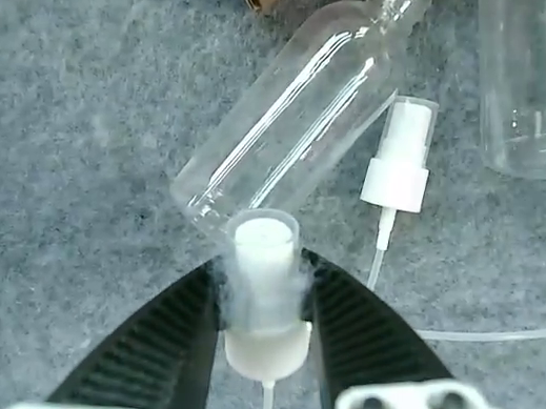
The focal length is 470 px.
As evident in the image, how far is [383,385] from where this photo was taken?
0.083 meters

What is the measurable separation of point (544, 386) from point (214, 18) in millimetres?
200

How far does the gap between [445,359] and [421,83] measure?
0.113 meters

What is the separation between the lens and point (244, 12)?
187mm

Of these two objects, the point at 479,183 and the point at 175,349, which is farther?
the point at 479,183

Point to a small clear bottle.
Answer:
(291,120)

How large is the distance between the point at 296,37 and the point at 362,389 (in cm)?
14.3

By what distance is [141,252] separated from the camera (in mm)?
206

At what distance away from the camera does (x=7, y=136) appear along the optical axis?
0.204 meters

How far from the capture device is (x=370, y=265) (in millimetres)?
197

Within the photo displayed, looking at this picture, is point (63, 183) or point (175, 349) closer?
point (175, 349)

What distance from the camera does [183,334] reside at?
101 mm

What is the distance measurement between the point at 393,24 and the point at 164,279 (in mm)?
139

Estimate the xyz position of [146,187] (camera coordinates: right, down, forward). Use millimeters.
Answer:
(-54, -7, 202)

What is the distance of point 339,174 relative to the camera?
0.193 meters

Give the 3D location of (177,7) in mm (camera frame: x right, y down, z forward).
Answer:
(-38, -79, 190)

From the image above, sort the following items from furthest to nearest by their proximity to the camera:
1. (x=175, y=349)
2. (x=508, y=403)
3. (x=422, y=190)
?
(x=508, y=403)
(x=422, y=190)
(x=175, y=349)

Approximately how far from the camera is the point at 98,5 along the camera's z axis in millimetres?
192
